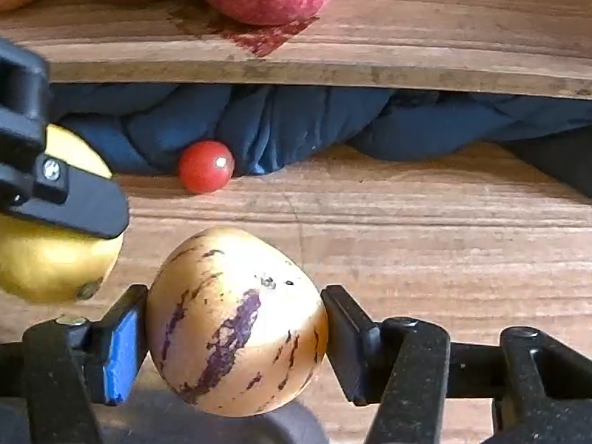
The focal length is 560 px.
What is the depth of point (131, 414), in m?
0.182
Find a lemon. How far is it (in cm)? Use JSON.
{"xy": [35, 261], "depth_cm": 15.4}
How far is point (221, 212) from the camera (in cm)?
25.8
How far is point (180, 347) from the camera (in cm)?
11.6
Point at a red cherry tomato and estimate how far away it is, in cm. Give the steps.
Location: (207, 164)
Opposite edges: (178, 167), (233, 167)
Size in pixels = 233 - 178 = 55 px
Real size ≈ 2.6 cm
Depth = focal length · real size / size in pixels = 560 · 2.6 / 55 = 26.5 cm
